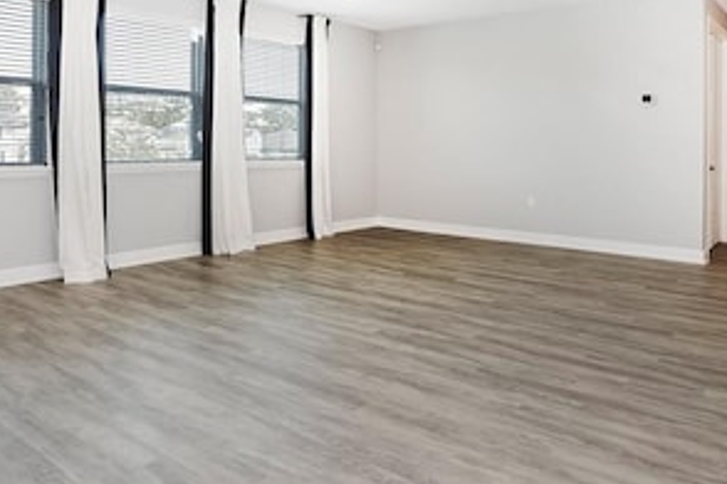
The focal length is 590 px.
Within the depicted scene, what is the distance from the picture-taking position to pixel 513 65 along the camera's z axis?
713 cm

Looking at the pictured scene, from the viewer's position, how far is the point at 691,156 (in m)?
6.07

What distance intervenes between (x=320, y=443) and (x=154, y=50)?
14.9 feet

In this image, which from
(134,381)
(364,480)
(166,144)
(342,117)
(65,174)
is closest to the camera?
(364,480)

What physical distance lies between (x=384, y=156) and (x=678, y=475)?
6557mm

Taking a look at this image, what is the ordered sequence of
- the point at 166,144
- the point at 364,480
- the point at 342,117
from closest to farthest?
the point at 364,480
the point at 166,144
the point at 342,117

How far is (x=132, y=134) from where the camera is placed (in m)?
5.58

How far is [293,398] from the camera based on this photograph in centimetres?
294

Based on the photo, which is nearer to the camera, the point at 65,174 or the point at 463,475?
the point at 463,475

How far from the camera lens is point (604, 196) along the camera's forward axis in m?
6.71

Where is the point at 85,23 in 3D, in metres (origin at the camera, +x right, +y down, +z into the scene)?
(-2.44, -1.93, 4.81)

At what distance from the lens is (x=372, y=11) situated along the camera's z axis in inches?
272

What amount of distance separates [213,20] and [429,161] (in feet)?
11.5

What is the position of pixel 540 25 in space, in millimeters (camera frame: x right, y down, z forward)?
(2102, -2642, 6844)

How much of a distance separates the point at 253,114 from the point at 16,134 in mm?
2717

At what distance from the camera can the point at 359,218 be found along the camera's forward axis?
8.46 meters

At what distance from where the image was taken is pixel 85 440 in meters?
2.52

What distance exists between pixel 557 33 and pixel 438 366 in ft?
16.3

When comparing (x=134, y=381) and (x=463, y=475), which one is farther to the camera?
(x=134, y=381)

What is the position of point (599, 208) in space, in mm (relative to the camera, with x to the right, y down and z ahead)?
(2617, -449, 6768)

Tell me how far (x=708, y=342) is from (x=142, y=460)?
3.27 meters

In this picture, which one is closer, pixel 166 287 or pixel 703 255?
pixel 166 287

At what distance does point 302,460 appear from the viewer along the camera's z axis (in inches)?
94.7
